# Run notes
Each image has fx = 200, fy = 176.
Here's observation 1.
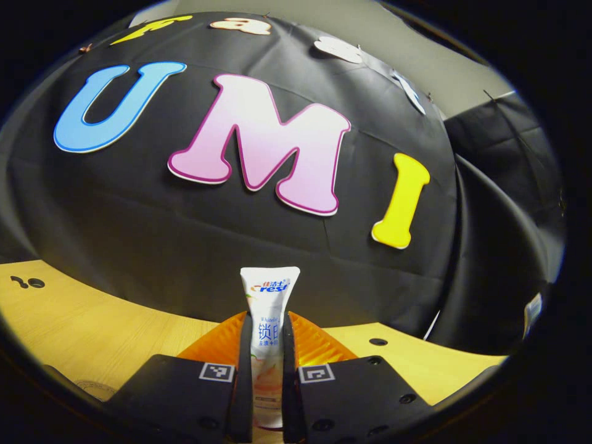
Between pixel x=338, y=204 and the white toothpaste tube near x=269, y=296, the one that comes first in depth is the white toothpaste tube near x=269, y=296.
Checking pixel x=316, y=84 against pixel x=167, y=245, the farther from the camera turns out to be pixel x=316, y=84.
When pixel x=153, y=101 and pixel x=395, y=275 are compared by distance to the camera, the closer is pixel x=153, y=101.
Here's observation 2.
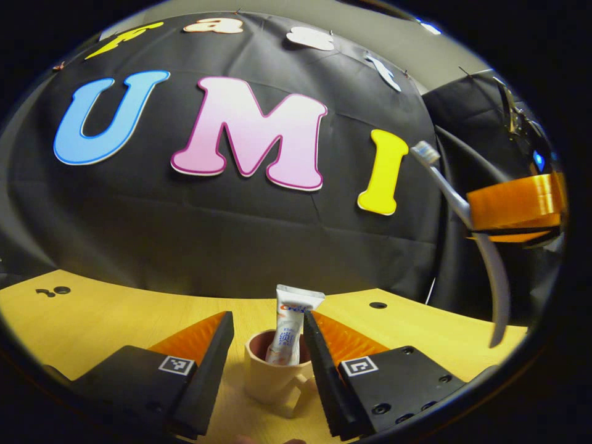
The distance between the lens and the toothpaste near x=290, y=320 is 161 mm.
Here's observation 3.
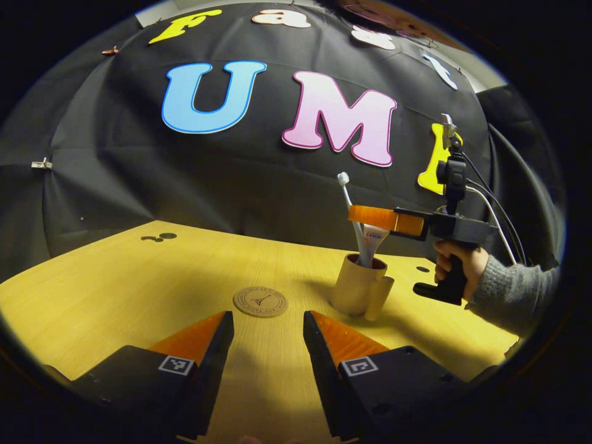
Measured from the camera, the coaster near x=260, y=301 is 313 mm away.
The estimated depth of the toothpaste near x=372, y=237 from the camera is 302 mm.
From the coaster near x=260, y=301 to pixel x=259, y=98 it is 575 mm.
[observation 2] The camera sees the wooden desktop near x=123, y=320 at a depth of 222 mm.
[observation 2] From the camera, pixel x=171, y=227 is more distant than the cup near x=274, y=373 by 233 mm.
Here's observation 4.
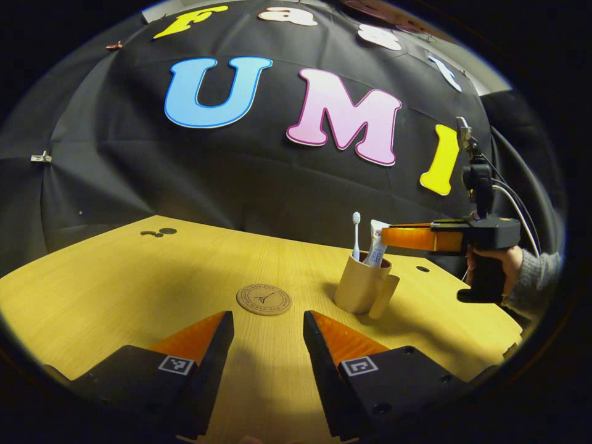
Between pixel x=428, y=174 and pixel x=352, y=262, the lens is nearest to pixel x=352, y=262.
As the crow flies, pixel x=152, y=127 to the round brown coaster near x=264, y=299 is 628 mm.
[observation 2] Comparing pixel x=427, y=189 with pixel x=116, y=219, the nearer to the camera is pixel x=116, y=219.
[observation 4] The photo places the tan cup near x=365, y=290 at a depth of 306 mm.
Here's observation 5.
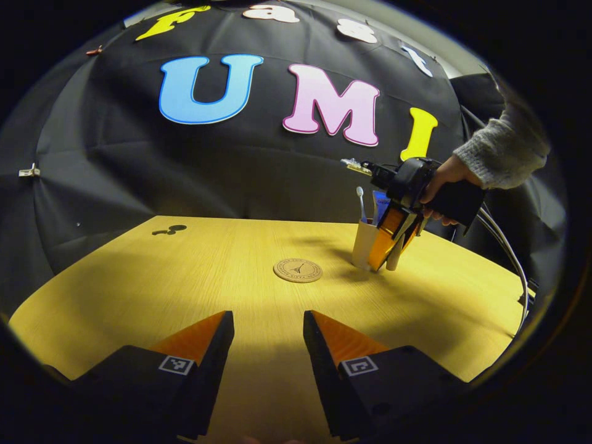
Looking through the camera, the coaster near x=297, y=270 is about 372 mm away.
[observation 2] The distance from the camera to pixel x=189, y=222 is 379 mm.
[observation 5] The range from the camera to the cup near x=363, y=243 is 401 mm.
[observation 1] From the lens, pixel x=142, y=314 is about 290 mm away.
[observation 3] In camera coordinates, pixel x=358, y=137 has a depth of 528 mm.
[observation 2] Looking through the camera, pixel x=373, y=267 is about 611 mm away.
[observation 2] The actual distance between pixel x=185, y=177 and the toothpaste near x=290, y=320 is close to 363 mm.
